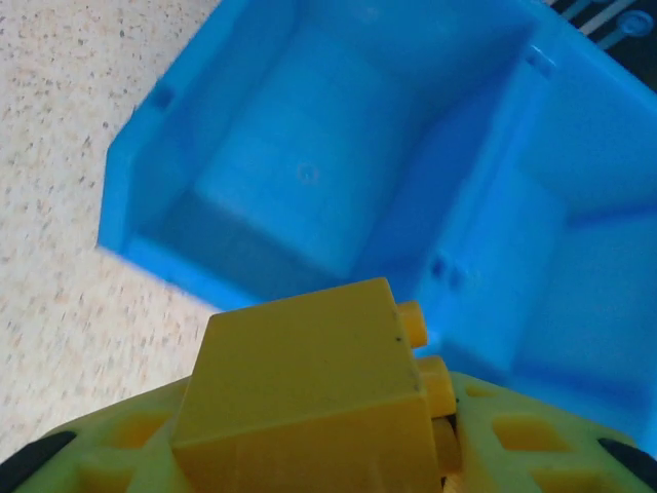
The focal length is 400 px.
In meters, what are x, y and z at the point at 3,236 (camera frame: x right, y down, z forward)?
(-0.197, -0.006, 0.239)

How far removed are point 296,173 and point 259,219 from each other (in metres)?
0.044

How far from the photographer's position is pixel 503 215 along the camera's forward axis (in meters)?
0.332

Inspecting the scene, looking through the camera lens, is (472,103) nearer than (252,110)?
Yes

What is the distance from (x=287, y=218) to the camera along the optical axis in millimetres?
284

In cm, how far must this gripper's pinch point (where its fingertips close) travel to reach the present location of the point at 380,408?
3.8

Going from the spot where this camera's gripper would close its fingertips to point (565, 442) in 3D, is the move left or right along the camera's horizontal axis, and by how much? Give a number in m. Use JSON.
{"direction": "right", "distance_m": 0.035}

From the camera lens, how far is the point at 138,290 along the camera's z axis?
0.837 ft

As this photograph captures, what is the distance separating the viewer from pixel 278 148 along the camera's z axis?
0.288 m

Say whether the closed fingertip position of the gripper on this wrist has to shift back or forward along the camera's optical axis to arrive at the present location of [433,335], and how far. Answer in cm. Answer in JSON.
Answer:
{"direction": "forward", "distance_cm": 8.9}

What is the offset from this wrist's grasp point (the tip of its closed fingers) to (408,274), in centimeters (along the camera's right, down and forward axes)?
(3.8, -2.0, 10.5)

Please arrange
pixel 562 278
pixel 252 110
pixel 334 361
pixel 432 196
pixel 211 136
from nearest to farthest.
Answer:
pixel 334 361, pixel 432 196, pixel 211 136, pixel 252 110, pixel 562 278

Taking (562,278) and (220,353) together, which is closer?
(220,353)

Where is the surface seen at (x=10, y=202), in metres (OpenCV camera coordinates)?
(-0.195, -0.026, 0.242)

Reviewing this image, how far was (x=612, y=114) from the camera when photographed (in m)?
0.254

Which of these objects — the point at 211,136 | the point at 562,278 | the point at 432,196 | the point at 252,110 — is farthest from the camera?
the point at 562,278

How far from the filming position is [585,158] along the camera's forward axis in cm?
29.5

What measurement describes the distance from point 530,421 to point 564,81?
0.834 feet

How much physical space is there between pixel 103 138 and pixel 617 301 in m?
0.359

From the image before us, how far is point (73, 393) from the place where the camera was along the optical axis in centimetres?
23.8

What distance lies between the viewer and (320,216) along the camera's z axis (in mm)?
290

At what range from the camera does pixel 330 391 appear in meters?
0.060

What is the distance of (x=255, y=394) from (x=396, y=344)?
24 millimetres

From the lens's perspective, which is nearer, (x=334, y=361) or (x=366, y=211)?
(x=334, y=361)

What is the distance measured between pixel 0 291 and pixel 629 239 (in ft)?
1.357

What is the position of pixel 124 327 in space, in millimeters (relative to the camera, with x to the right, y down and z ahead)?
(-128, 51, 250)

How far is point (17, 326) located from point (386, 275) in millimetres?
220
